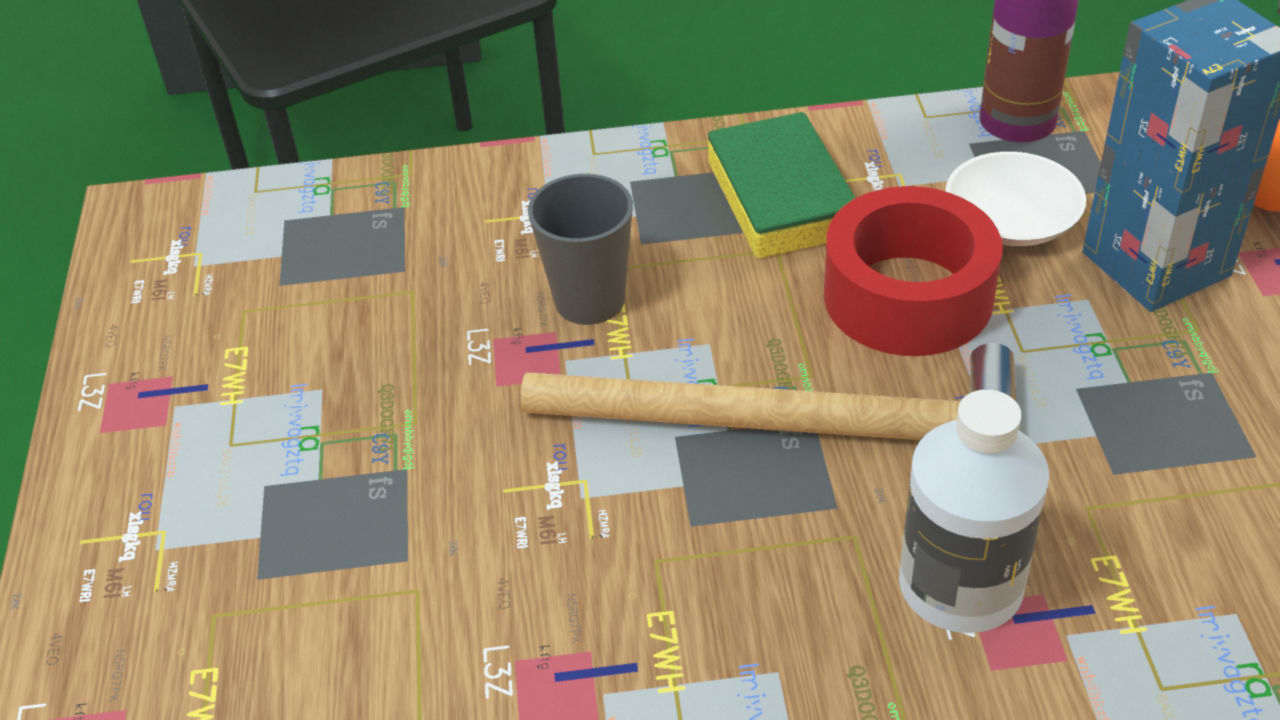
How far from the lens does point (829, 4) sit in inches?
109.91

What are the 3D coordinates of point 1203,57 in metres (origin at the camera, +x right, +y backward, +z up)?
(0.319, -0.865, 0.171)

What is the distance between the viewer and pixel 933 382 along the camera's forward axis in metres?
0.947

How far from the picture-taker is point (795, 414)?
35.69 inches

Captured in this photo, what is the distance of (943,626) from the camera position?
819mm

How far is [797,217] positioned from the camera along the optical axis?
102.0cm

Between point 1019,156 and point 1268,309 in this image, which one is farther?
point 1019,156

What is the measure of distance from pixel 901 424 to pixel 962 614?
13.4 cm

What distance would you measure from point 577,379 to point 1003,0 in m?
0.403

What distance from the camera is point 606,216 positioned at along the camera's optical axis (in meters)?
0.992

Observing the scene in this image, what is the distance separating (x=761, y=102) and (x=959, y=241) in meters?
1.641

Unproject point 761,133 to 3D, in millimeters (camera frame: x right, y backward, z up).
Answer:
(86, -1086, 161)

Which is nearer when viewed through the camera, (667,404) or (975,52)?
(667,404)

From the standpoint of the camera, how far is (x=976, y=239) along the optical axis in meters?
0.966

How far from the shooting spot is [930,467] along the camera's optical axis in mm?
764

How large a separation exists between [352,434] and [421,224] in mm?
198

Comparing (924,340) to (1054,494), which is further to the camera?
(924,340)

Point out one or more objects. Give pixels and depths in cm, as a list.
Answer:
- hammer (763, 402): 91.0 cm
